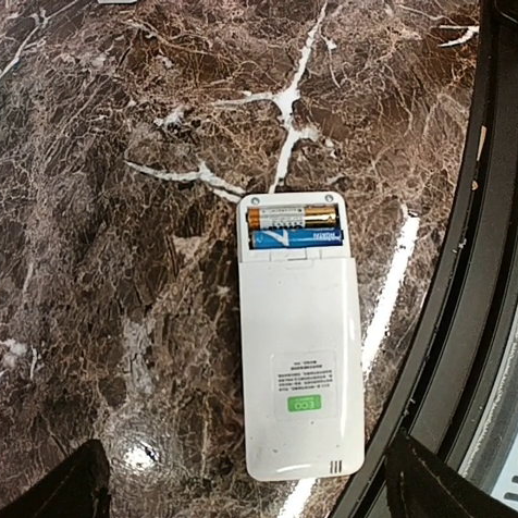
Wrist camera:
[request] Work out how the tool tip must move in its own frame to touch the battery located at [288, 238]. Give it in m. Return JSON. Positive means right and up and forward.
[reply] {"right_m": 0.02, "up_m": 0.03, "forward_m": 0.10}
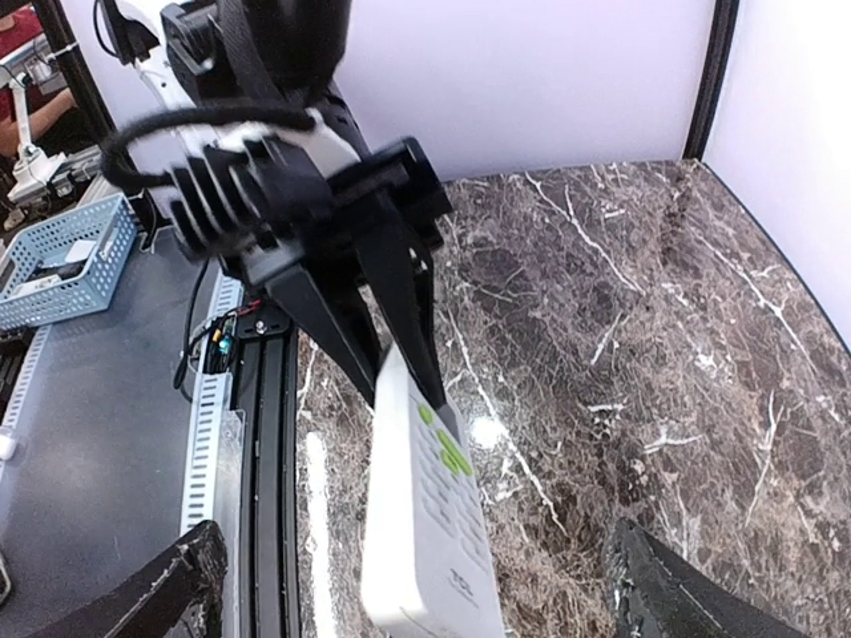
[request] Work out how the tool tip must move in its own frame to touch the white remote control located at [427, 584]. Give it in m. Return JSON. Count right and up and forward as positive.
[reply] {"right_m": 0.00, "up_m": -0.01, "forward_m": 0.00}
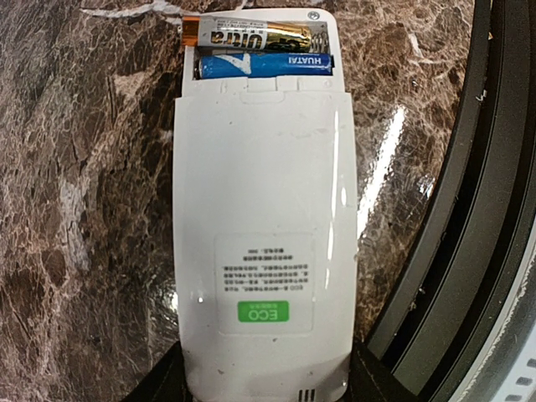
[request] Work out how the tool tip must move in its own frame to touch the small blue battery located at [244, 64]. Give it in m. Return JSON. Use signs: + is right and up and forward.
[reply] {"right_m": -0.01, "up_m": 0.09, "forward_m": 0.03}
